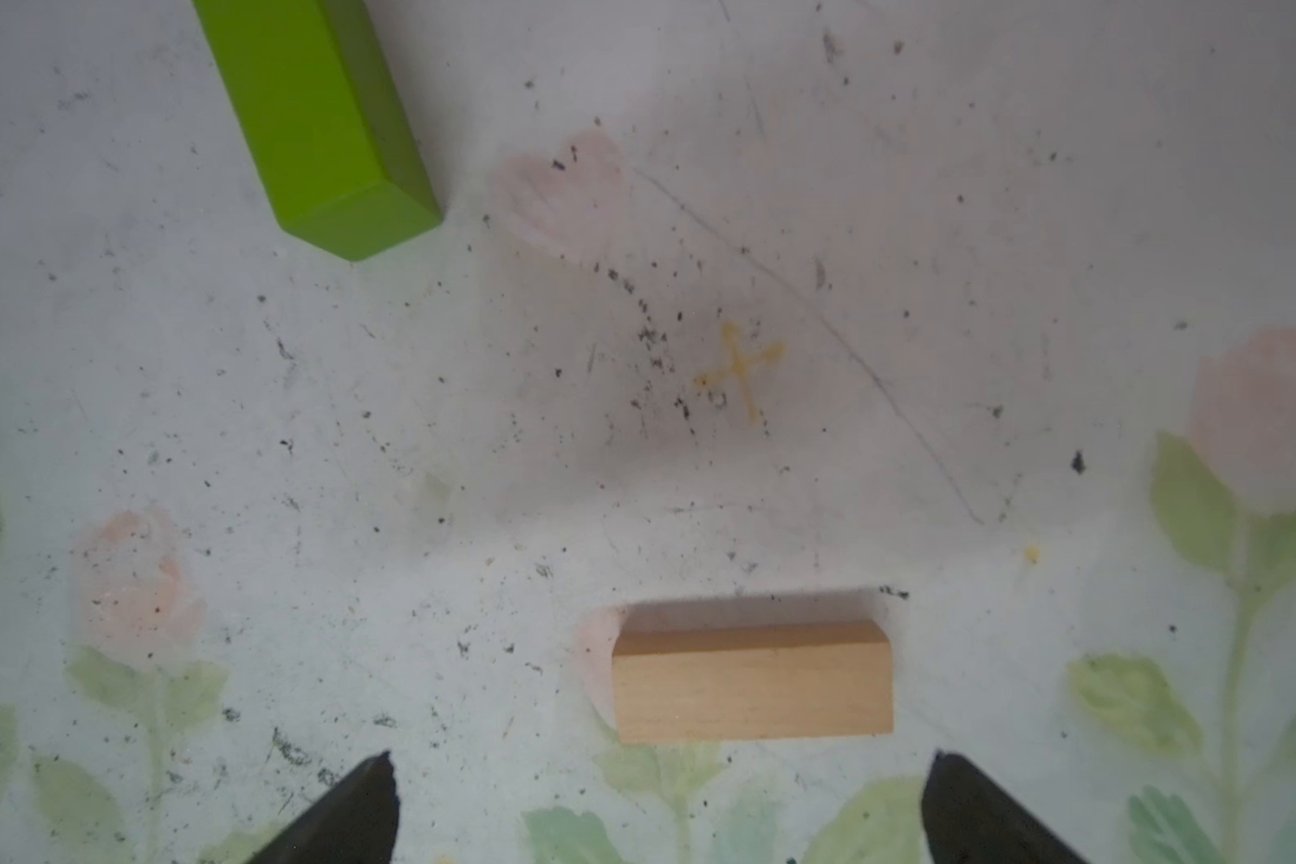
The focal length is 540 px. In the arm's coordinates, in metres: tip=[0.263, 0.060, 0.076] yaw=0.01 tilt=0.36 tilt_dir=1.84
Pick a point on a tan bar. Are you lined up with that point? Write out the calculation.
Tan bar: at (751, 681)
Spot straight below the gripper: (675, 647)
Gap right in the image: about 0.020 m
Gap up in the image: about -0.008 m
Image right, in the arm's axes = (cos(yaw), sin(yaw)) = (cos(0.01), sin(0.01)) = (1.000, 0.010)
Image up, in the arm's axes = (-sin(yaw), cos(yaw)) = (-0.010, 1.000)
Move = gap right * image right + gap up * image up = 0.020 * (1.000, 0.010) + (-0.008) * (-0.010, 1.000) = (0.020, -0.008) m
Target = tip + move = (0.263, 0.060) + (0.020, -0.008) = (0.283, 0.052) m
Length of the move = sqrt(0.020^2 + (-0.008)^2) = 0.022 m
Lined up (within 0.02 m)? 0.022 >= 0.02, so no
